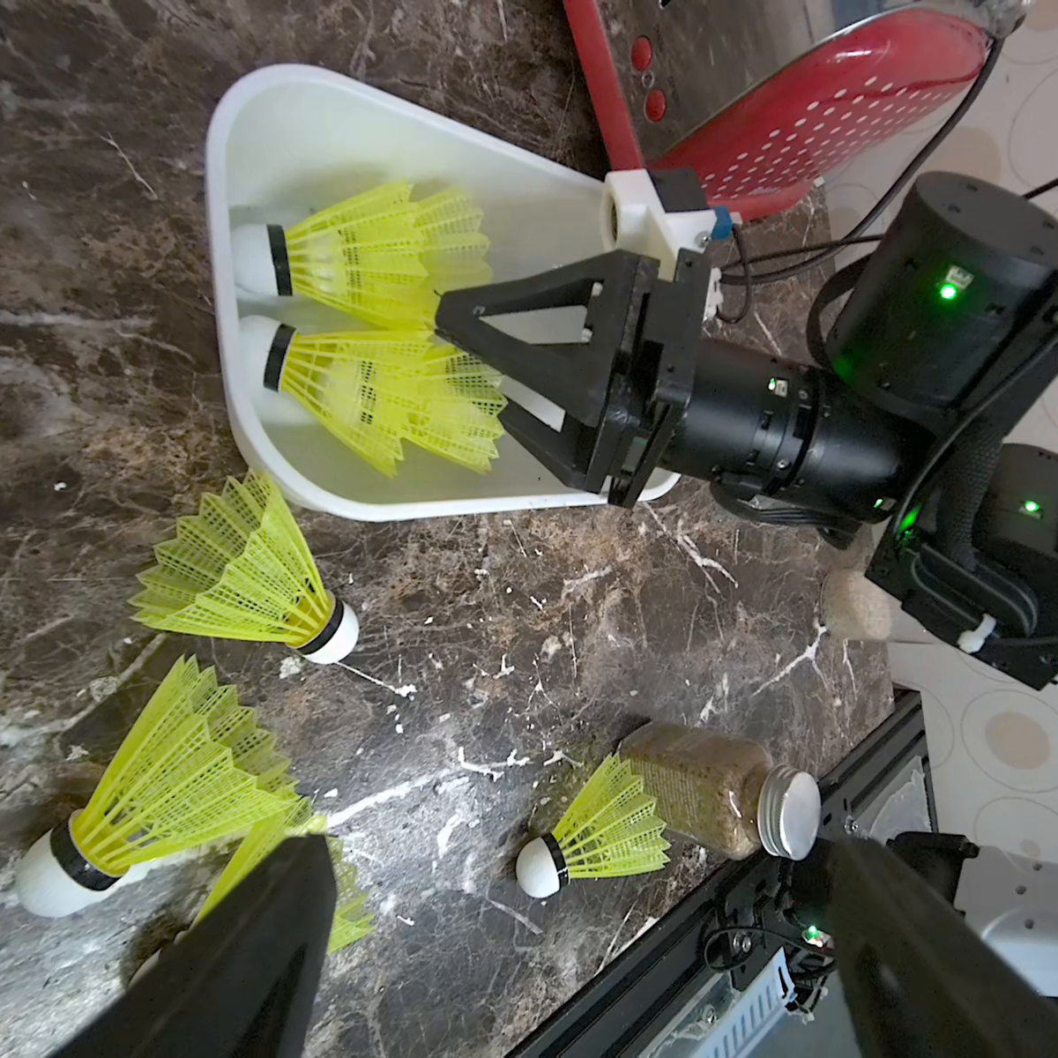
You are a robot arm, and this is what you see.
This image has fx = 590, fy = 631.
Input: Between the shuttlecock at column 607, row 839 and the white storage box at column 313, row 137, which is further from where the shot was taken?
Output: the shuttlecock
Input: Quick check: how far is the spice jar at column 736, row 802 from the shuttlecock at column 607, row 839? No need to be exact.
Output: around 7 centimeters
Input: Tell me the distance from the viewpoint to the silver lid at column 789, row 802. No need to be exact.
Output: around 31 centimeters
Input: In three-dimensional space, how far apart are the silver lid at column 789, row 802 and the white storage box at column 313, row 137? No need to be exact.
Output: around 36 centimeters
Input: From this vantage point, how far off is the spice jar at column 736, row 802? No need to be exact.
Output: around 32 centimeters
